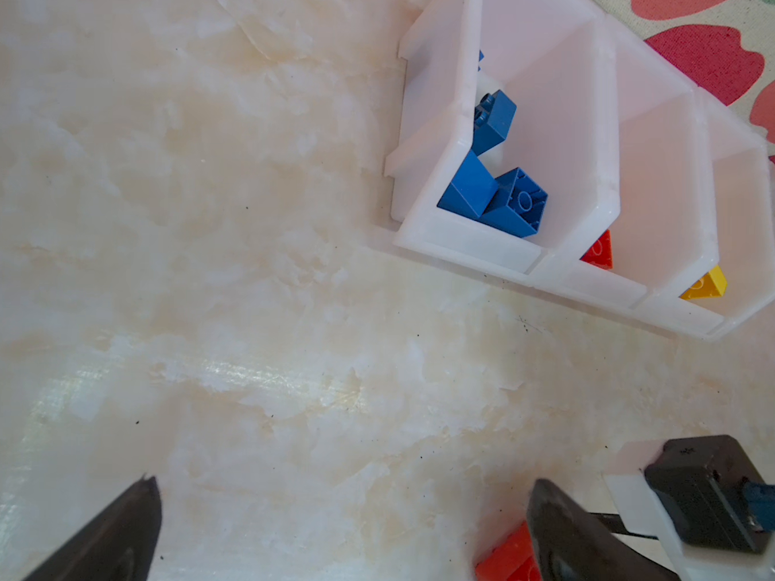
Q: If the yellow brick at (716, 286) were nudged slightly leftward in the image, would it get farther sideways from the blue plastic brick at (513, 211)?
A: no
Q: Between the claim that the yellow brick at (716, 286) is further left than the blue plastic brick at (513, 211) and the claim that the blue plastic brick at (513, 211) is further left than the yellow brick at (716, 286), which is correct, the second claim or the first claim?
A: the second claim
